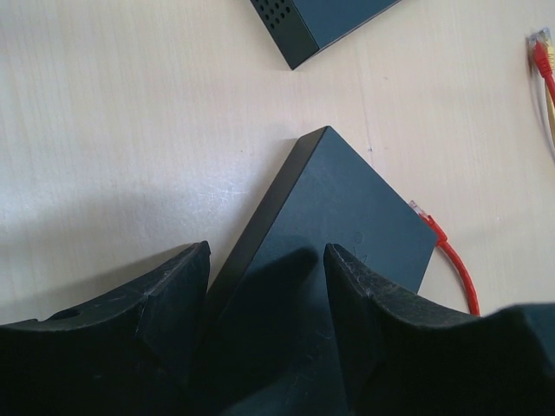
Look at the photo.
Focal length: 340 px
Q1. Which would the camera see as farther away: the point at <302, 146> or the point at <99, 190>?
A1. The point at <302, 146>

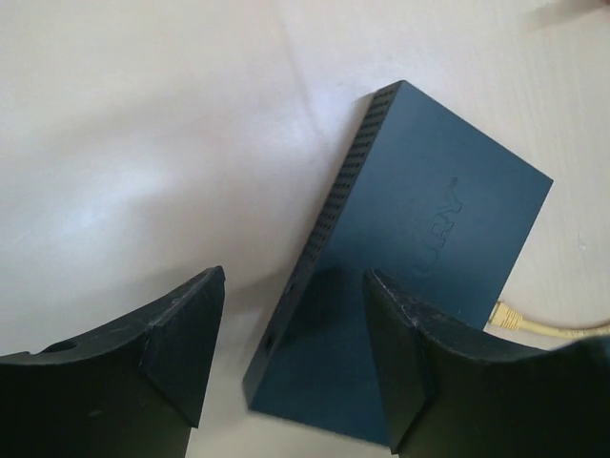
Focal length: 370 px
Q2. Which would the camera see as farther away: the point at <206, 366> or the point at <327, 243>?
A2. The point at <327, 243>

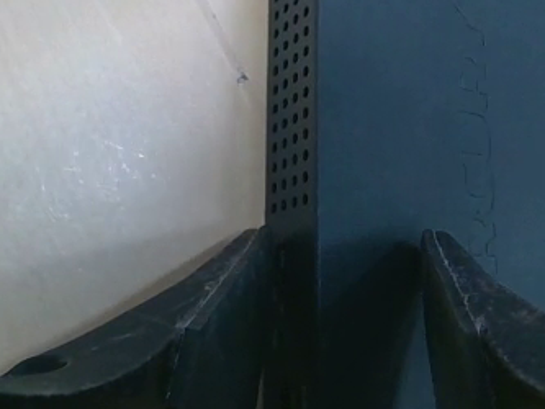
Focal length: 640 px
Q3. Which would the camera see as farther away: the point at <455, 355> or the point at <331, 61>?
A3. The point at <331, 61>

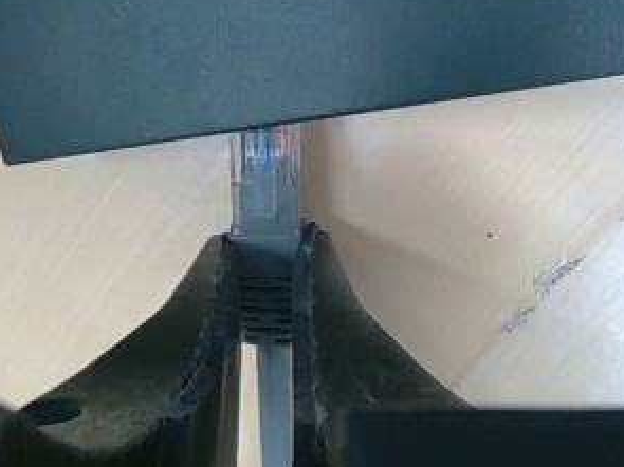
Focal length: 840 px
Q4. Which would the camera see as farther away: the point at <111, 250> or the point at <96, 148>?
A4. The point at <111, 250>

